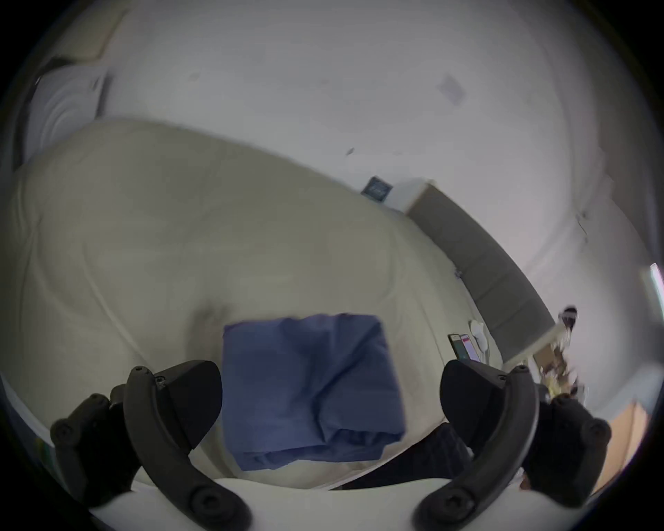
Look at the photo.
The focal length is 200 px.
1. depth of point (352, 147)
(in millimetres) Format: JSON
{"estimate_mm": 969}
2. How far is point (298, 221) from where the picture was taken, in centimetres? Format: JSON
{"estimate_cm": 45.8}
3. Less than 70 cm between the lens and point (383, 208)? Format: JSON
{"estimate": false}
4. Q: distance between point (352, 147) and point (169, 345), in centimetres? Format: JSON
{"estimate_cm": 114.5}
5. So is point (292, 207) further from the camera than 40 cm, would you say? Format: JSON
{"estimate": true}
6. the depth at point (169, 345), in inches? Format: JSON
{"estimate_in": 6.1}
